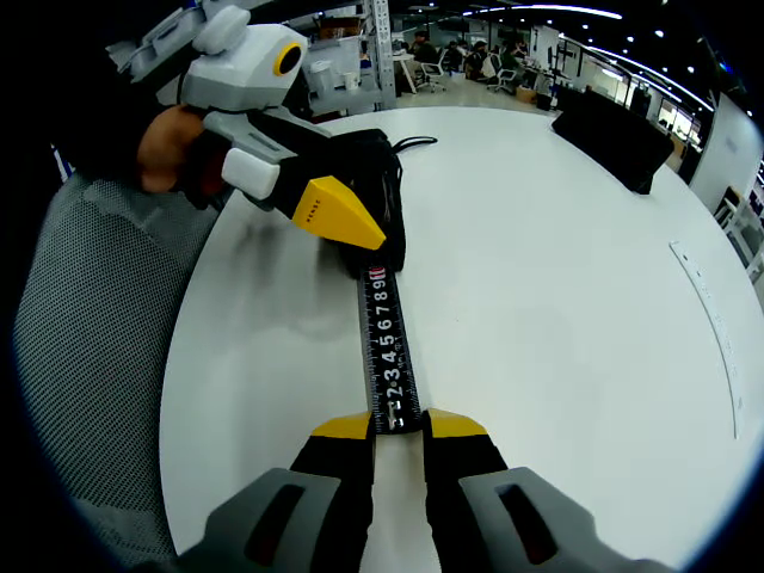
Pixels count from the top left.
the tape measure at column 396, row 412 grasp width (centimeters):
2.3
